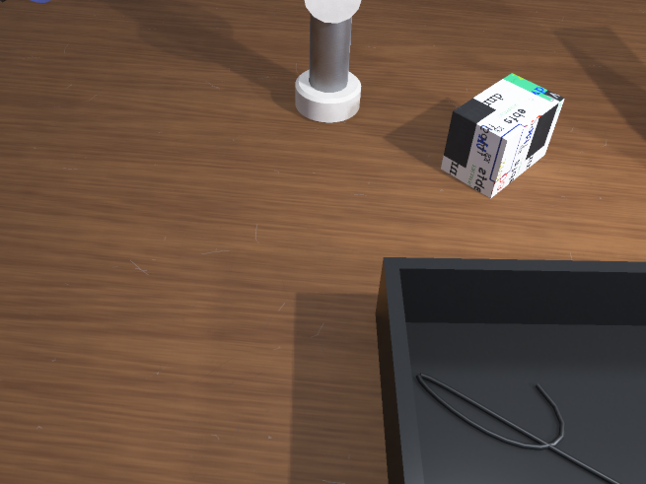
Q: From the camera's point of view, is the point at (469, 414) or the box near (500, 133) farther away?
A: From the camera's viewpoint, the farther of the box near (500, 133) and the point at (469, 414) is the box near (500, 133).
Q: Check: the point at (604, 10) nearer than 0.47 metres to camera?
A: No
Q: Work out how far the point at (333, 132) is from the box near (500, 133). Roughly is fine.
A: Measured point to point, the point at (333, 132) and the box near (500, 133) are 0.21 metres apart.
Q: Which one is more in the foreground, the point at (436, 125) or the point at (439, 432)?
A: Of the point at (436, 125) and the point at (439, 432), nearest the camera position is the point at (439, 432).
